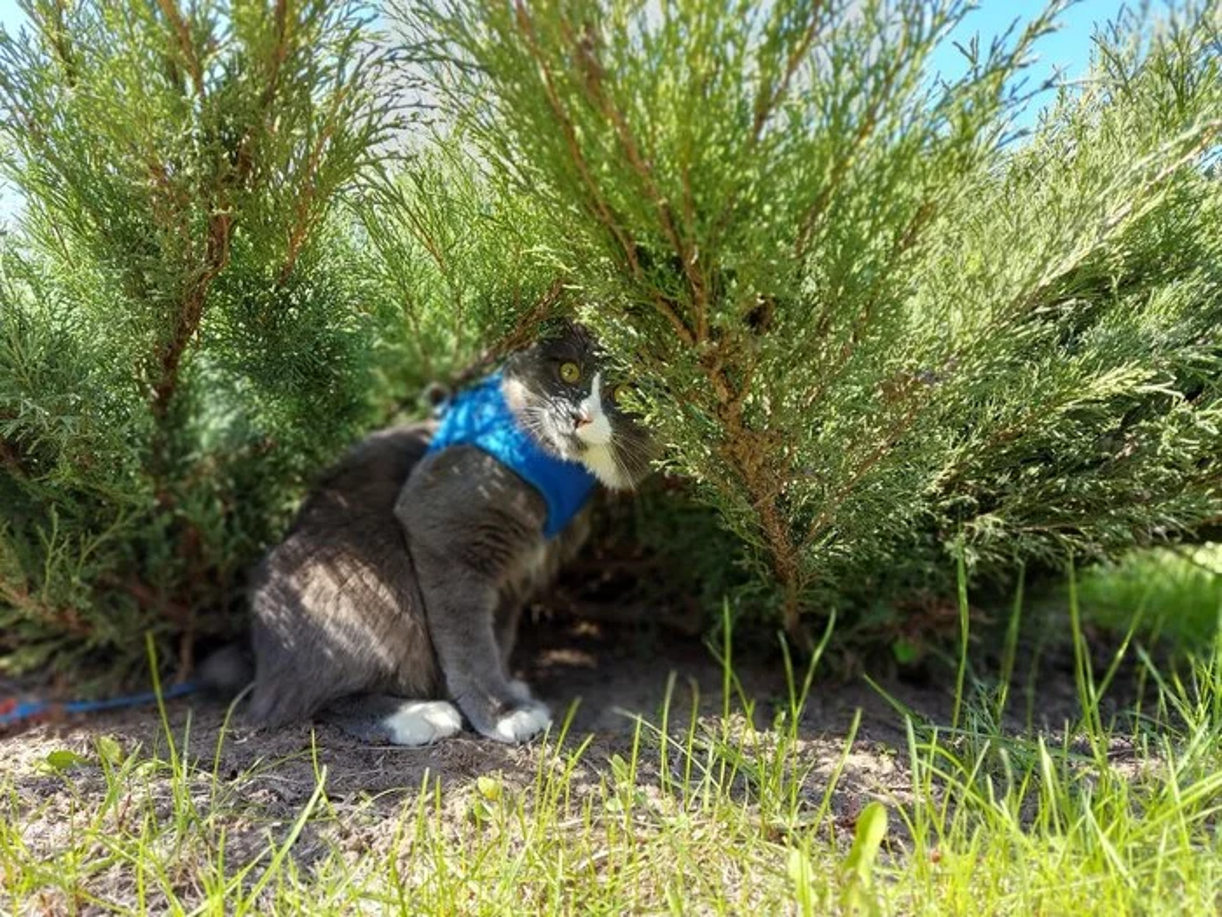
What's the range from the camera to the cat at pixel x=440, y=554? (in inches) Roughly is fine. 43 inches
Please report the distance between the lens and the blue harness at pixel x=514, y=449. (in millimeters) 1082 millimeters
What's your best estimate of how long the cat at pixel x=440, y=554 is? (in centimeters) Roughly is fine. 42 centimeters
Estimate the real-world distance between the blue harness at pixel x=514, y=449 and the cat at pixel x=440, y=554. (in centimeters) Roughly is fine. 11 centimeters
